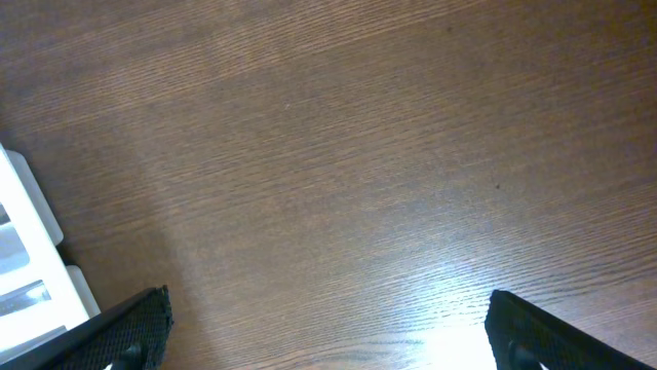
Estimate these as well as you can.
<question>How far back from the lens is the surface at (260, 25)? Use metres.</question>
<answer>About 0.273 metres.</answer>
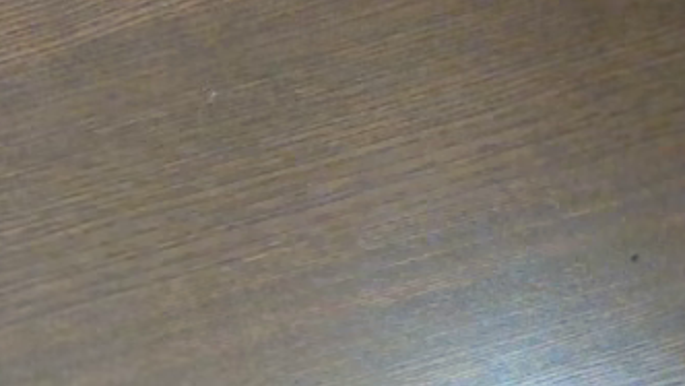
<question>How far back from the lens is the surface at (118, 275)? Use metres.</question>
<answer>About 0.278 metres.</answer>
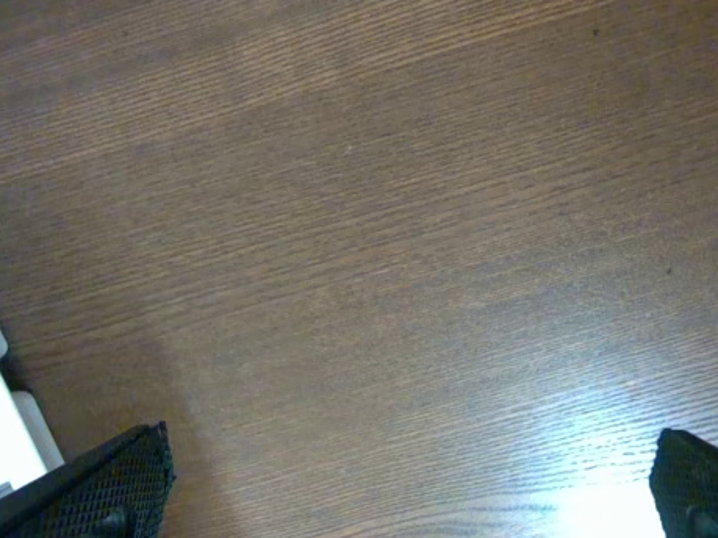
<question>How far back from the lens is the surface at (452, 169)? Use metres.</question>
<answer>About 0.279 metres.</answer>
